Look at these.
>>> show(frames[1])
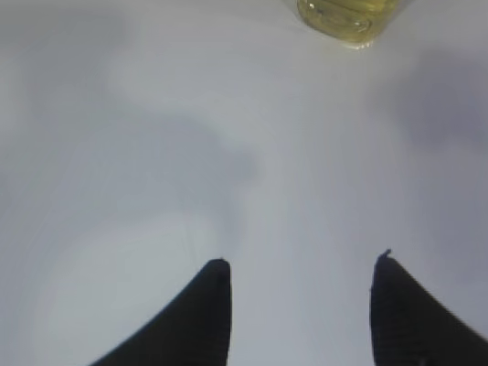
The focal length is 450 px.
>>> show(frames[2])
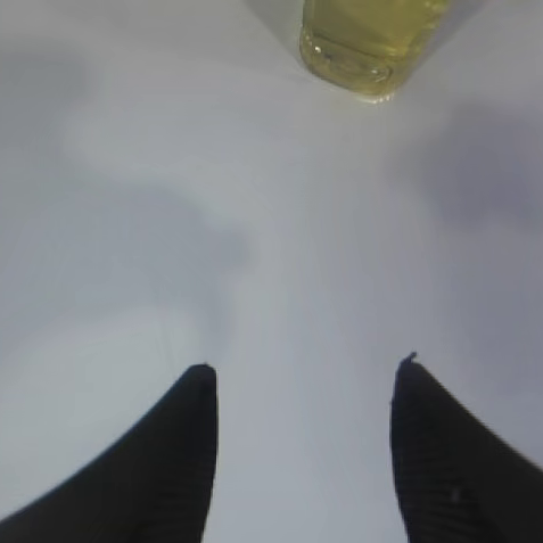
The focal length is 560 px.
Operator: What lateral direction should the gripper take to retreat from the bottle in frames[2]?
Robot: left
